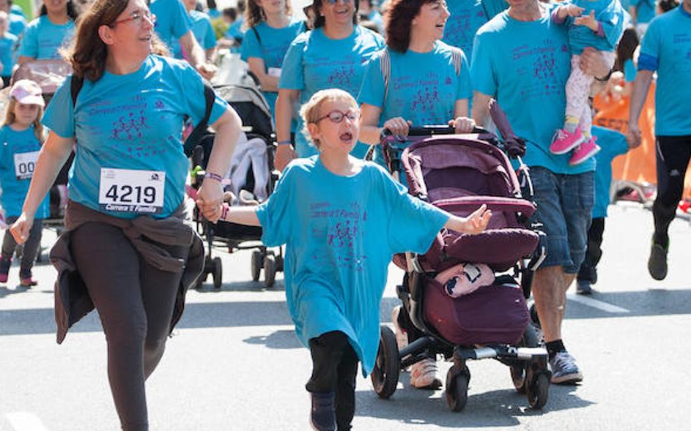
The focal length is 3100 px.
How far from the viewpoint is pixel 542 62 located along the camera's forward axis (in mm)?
14318

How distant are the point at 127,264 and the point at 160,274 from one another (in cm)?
22

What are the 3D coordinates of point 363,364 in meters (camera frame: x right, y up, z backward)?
(0.07, -0.56, -11.63)

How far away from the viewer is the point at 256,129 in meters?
20.3

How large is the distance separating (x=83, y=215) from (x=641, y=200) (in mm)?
17552

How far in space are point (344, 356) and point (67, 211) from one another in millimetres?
1175

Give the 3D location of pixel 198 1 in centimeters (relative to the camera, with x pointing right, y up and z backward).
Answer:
(-150, 218, -3154)

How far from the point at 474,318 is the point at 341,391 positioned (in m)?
1.45

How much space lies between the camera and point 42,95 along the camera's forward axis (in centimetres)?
2162

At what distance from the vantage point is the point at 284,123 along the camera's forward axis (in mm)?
17277

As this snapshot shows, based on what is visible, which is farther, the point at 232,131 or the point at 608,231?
the point at 608,231

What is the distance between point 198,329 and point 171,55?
16.6 ft

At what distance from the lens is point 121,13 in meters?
11.4

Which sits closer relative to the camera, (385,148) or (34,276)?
(385,148)

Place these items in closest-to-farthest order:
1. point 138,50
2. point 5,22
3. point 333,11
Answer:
point 138,50 < point 333,11 < point 5,22

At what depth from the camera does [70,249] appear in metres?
11.4

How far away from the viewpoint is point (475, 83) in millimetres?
14587

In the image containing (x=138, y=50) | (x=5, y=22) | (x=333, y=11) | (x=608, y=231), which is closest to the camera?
(x=138, y=50)

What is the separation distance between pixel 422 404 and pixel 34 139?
25.2 feet

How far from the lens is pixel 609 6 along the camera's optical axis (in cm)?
1423

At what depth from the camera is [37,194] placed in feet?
38.1

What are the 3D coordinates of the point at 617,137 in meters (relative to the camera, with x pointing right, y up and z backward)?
(1.71, 0.49, -19.42)

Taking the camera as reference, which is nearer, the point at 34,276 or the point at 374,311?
the point at 374,311
